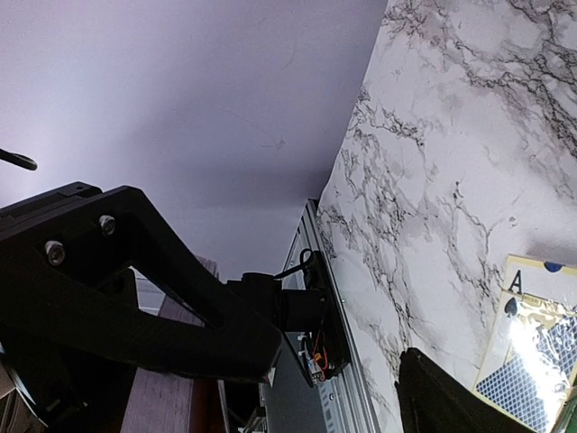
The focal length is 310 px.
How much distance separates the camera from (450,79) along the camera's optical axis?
0.754 feet

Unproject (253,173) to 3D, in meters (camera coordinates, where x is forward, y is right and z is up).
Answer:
(0.543, -0.048, 0.071)

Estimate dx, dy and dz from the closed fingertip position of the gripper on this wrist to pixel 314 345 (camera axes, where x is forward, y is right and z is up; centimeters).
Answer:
(33.0, 4.7, -14.0)

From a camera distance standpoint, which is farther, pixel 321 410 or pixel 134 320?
pixel 321 410

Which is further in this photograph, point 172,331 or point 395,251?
point 395,251

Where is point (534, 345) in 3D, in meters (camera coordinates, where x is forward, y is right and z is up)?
(0.115, 0.133, -0.069)

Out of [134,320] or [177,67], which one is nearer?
[134,320]

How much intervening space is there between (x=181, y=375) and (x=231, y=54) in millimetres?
438

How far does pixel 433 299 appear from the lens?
23.1cm

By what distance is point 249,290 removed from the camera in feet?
1.263

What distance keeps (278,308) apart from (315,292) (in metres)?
0.063

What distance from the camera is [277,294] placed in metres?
0.404

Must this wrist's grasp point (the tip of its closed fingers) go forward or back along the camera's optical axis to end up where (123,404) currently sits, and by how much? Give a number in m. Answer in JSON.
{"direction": "back", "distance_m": 0.033}

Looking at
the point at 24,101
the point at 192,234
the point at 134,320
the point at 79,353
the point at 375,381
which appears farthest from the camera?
the point at 192,234

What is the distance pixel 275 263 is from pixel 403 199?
44.7 centimetres

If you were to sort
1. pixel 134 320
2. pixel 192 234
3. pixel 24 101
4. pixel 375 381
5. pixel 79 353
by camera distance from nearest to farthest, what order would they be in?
pixel 134 320 < pixel 79 353 < pixel 375 381 < pixel 24 101 < pixel 192 234

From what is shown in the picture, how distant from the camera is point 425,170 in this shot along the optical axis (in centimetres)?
26.3

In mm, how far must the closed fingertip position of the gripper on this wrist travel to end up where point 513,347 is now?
135

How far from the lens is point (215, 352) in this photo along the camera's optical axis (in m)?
0.063

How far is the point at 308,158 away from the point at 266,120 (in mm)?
102

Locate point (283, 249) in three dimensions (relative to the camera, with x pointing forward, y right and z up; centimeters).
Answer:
(67.2, 0.5, -7.7)

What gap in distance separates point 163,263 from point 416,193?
24.8cm

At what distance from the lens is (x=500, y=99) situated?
0.176m

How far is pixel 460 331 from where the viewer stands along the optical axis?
0.194 m

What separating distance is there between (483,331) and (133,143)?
53.1 centimetres

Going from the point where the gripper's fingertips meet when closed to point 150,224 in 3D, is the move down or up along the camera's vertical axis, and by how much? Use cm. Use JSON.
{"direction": "up", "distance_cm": 4.9}

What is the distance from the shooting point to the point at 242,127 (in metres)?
0.483
